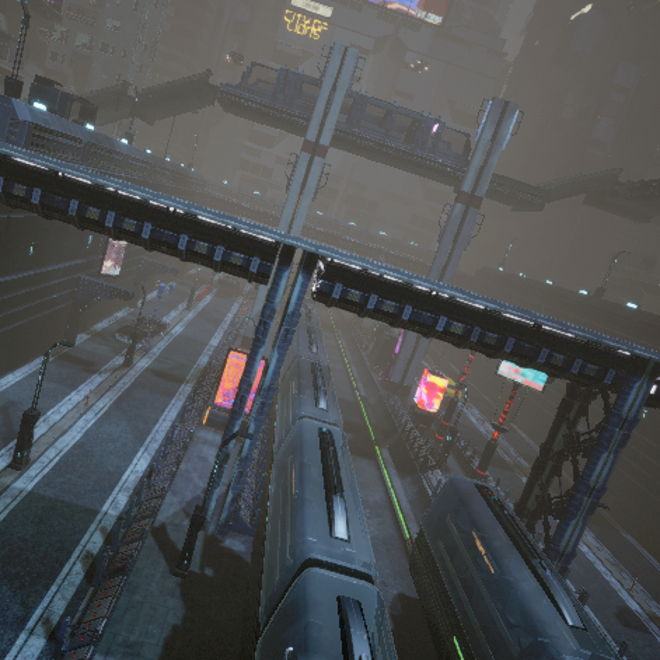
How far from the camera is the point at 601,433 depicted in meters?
18.7

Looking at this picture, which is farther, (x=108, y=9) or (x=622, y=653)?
(x=108, y=9)

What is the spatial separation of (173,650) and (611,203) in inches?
1933

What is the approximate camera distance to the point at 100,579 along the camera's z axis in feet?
47.4

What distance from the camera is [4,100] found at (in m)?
17.8

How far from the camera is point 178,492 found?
20039 mm

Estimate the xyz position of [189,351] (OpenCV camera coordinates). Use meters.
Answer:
(-11.45, 1.54, 35.73)

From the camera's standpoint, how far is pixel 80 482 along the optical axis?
18348mm

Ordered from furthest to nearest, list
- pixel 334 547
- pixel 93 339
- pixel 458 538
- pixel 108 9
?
pixel 108 9 → pixel 93 339 → pixel 458 538 → pixel 334 547

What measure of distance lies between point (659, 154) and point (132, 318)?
66.4m

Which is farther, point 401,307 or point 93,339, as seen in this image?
point 93,339

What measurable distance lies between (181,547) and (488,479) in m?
20.2

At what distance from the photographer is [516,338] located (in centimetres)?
1805

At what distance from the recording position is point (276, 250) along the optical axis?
15.5 m

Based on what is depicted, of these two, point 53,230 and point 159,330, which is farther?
point 159,330

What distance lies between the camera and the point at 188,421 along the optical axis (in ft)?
81.8

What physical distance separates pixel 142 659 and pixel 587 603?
20.5 meters

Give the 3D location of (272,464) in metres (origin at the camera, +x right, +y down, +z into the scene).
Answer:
(-2.79, 6.14, 21.53)

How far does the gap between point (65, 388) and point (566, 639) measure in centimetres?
2435

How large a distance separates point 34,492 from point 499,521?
17361mm

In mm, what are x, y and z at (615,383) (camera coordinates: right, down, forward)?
(10786, 1873, 18470)

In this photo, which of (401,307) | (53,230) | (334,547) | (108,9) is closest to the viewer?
(334,547)

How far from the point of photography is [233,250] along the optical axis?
16.3 m
